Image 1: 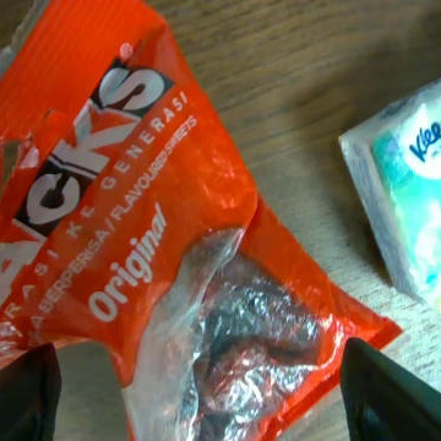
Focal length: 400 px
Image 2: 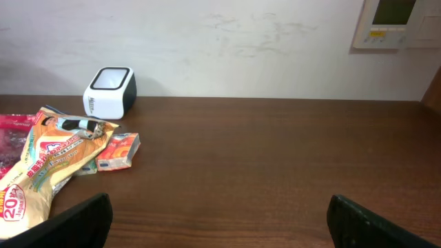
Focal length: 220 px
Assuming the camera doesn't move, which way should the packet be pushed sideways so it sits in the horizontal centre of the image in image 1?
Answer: left
